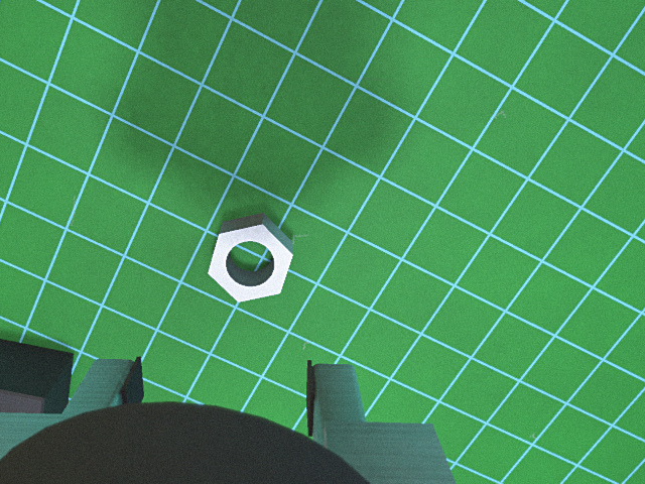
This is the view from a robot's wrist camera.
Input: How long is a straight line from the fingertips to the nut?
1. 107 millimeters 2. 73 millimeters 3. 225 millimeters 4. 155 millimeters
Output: 1
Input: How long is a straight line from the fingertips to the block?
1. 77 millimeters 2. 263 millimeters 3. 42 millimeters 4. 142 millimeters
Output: 4
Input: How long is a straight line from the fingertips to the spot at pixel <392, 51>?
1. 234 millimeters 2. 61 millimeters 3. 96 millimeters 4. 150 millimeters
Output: 4
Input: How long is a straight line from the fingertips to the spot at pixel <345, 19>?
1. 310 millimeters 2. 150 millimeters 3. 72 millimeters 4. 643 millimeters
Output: 2
